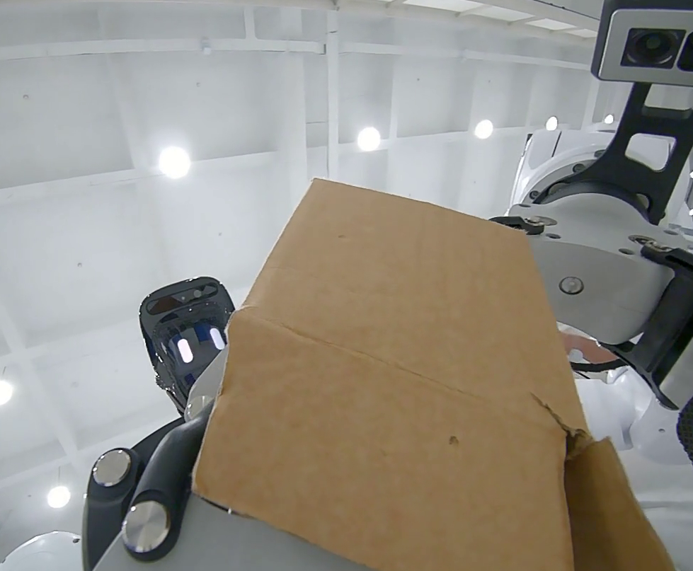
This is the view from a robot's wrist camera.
**Would the cardboard at x=392, y=385 be farther from the viewpoint than the spot at x=438, y=146?**
no

**So how much further back is the spot at x=111, y=47 than the spot at x=296, y=303, then, in m? Digits only.**
2.54

**Any idea how far the cardboard at x=392, y=385 is from the spot at x=279, y=371, in m? Digits only.**
0.02

**At what distance from the camera does the spot at x=361, y=301 appear, in m? Digits only.**
0.08

**Given the spot at x=357, y=81 and the spot at x=279, y=371, return the one farther from the camera.**
spot at x=357, y=81

**How far into the scene is the spot at x=100, y=422, counting from the camera, in m? Digits only.**
3.71

**Find the real distance, not the image one, between the spot at x=111, y=47 and the spot at x=361, y=301. Answer in m. Digits only.**
3.86

